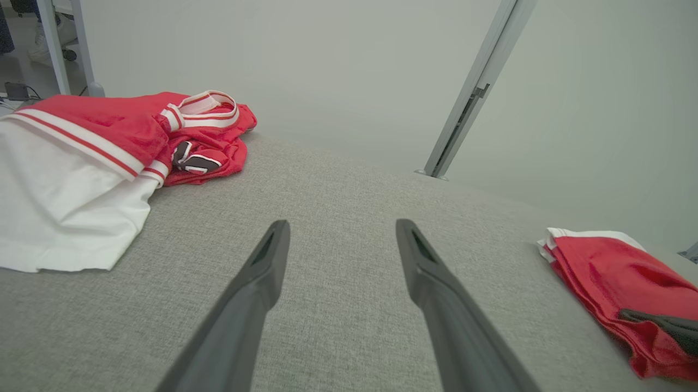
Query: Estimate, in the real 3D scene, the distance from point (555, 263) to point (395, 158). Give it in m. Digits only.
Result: 0.550
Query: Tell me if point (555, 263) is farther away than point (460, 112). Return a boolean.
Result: false
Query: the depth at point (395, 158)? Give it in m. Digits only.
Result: 0.793
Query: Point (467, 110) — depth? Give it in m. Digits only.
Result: 0.717
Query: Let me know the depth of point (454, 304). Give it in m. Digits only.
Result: 0.068
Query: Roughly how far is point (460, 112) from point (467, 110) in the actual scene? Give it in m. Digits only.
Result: 0.024
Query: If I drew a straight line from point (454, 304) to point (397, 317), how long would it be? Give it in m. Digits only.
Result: 0.143
